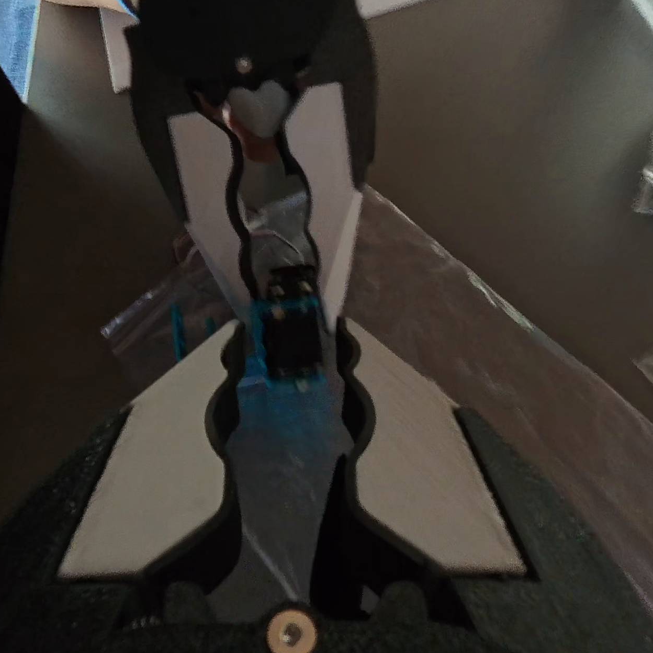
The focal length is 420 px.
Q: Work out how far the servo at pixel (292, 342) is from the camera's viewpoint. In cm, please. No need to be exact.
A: 17
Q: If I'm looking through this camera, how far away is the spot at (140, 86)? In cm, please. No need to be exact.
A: 17
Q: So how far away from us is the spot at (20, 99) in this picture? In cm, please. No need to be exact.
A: 32
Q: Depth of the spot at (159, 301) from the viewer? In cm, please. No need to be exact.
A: 24
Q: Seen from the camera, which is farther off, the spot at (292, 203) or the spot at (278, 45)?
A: spot at (292, 203)
